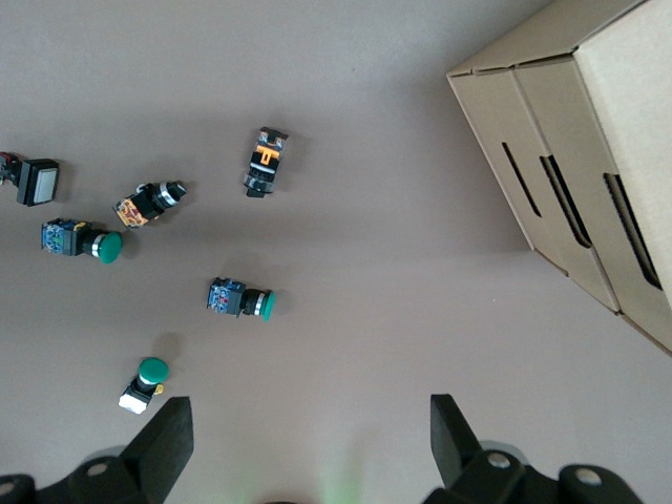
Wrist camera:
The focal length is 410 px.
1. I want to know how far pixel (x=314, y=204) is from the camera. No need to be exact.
About 486 mm.
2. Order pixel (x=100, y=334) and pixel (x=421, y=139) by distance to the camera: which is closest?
Pixel (x=421, y=139).
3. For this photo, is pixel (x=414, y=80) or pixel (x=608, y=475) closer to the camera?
Pixel (x=608, y=475).
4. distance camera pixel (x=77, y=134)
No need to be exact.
About 452 mm.
